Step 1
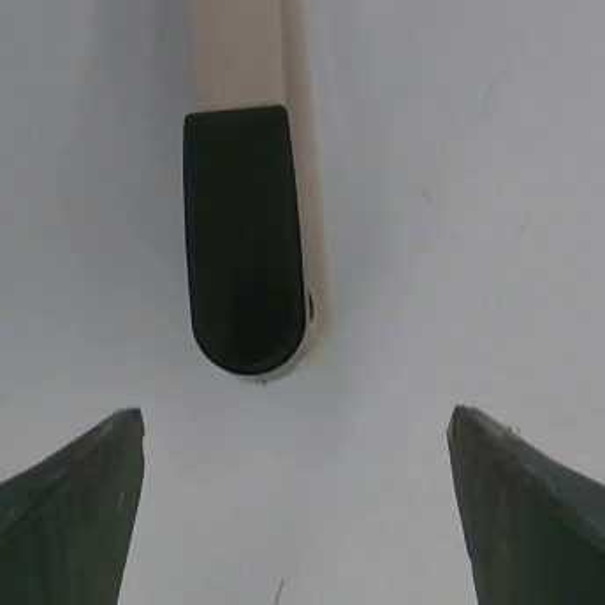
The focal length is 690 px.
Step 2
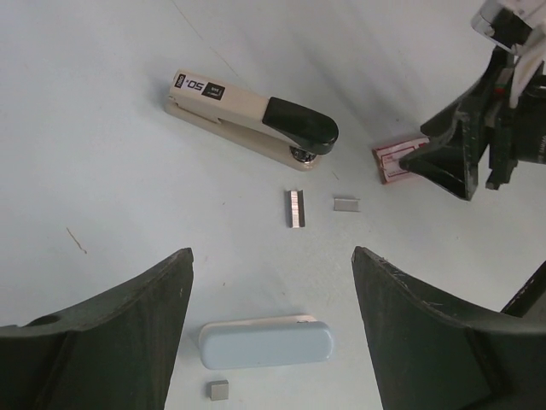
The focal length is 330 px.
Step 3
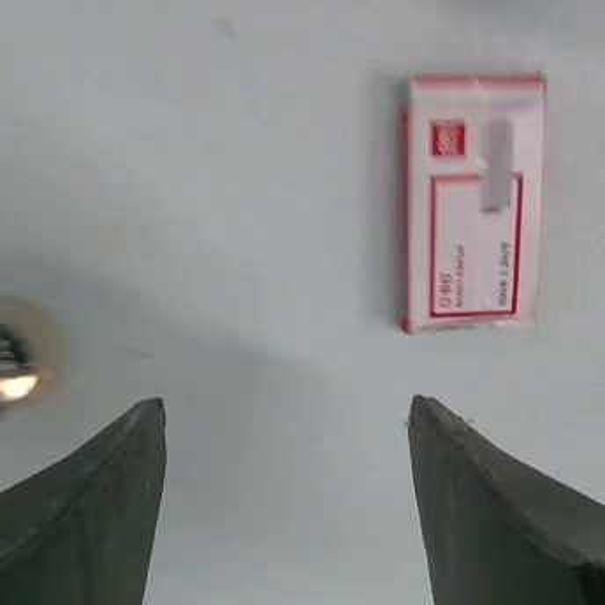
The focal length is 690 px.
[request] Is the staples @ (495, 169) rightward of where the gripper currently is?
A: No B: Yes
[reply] B: Yes
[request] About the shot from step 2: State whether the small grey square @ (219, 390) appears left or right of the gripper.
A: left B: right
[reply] A: left
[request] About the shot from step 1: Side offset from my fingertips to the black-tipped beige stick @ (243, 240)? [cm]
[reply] Left: 1.1 cm.
